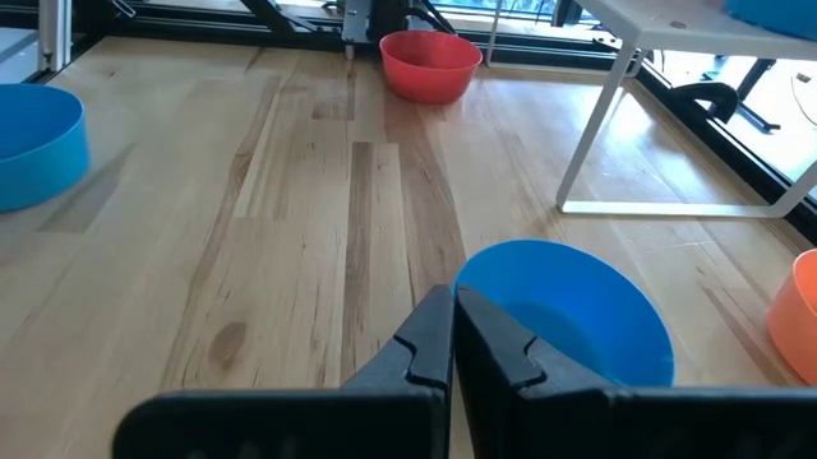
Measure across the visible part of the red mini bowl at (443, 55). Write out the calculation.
Physical size ≈ 10.0 cm
Edge pixels: (383, 63), (473, 70)
Size in pixels = √((473 − 383)² + (70 − 63)²) = 90 px
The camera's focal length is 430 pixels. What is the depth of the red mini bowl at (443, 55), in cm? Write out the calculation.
Distance from the camera = focal length × physical size / size in pixels = 430 × 10.0 / 90 = 47.8 cm
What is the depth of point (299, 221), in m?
0.326
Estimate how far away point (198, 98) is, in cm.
44.3
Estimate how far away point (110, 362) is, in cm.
23.1
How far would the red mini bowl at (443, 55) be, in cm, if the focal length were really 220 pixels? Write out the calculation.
Distance from the camera = focal length × physical size / size in pixels = 220 × 10.0 / 90 = 24.4 cm
